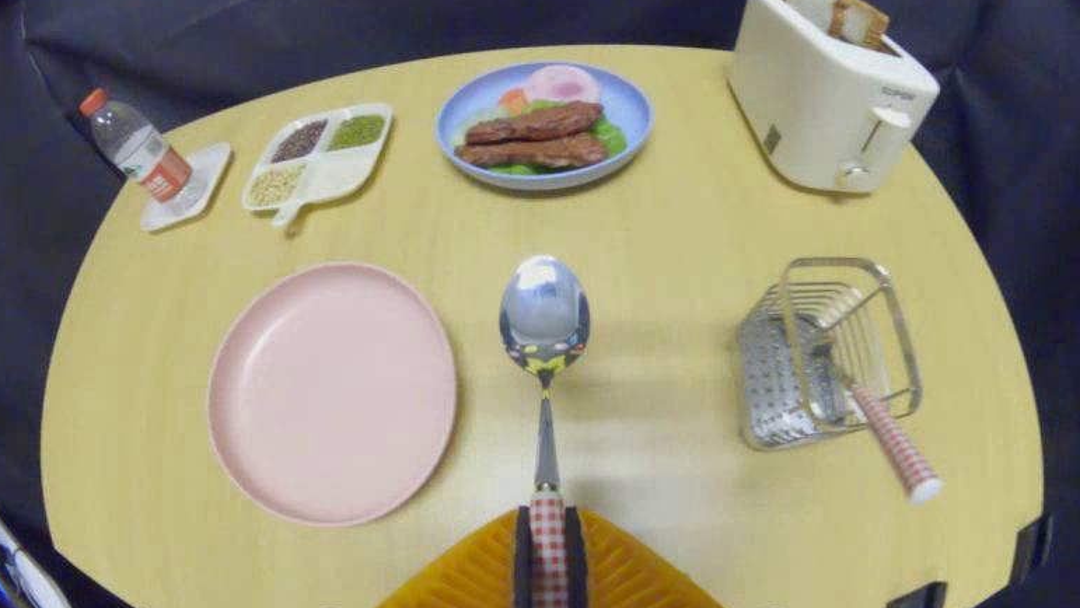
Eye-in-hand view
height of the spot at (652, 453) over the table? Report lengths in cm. around 0.0 cm
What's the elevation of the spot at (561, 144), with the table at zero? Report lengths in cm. around 3.5 cm
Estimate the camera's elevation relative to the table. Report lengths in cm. around 29.8 cm
